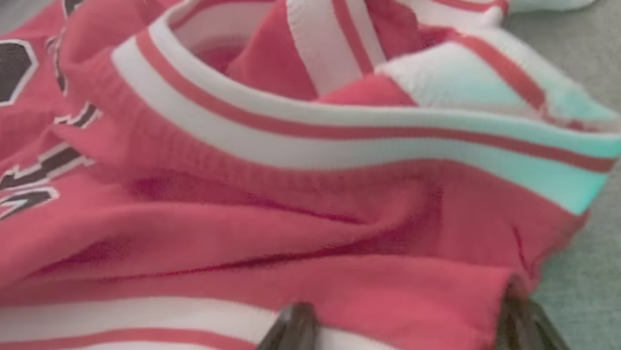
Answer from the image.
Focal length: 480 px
How far is the surface at <574, 263> from where the picture was taken? No need to be exact.
=> 0.09 metres
Camera-to-surface at <3, 338> range? No need to be exact.
=> 0.13 metres
Estimate depth: the surface at <339, 55>. No need to be exact.
=> 0.14 metres
the surface at <153, 160> or the surface at <211, 49> nearer to camera
=> the surface at <153, 160>
In this picture, how far from the camera is the surface at <144, 87>? No need to be exact.
=> 0.12 metres
I want to know how far the surface at <336, 24> is from the camera. No need to be exact.
=> 0.14 metres
